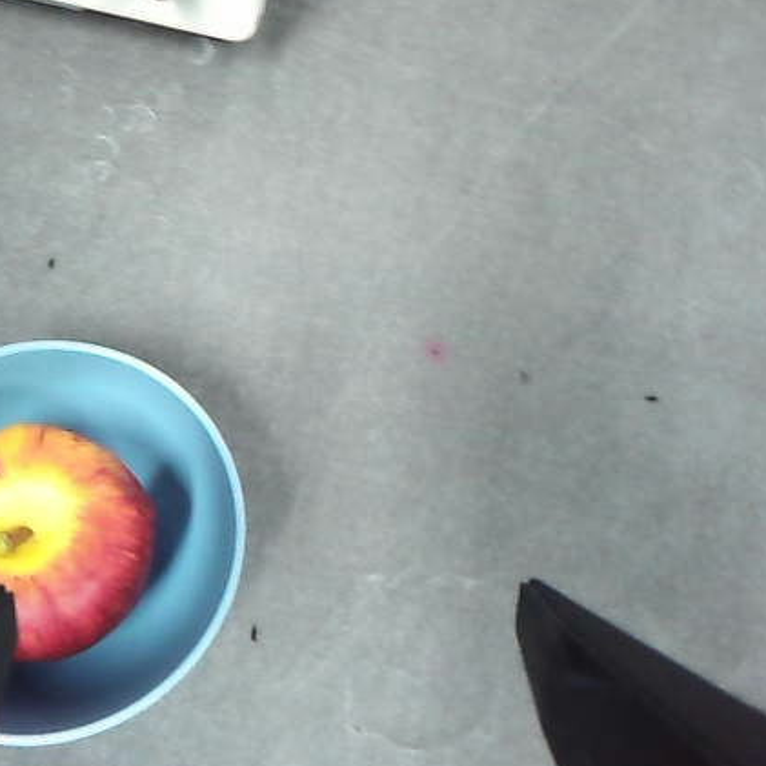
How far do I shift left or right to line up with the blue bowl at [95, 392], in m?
0.060 metres left
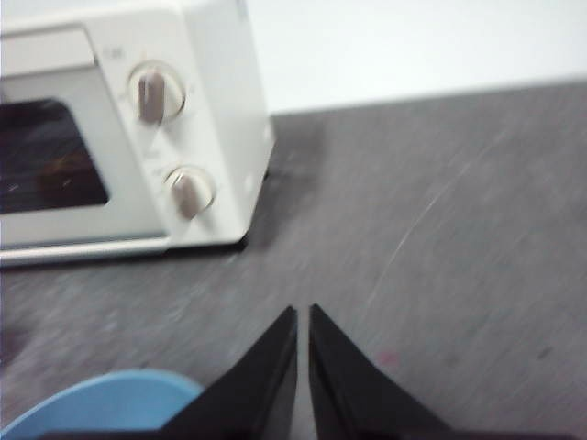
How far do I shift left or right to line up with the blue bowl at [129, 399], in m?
0.084 metres left
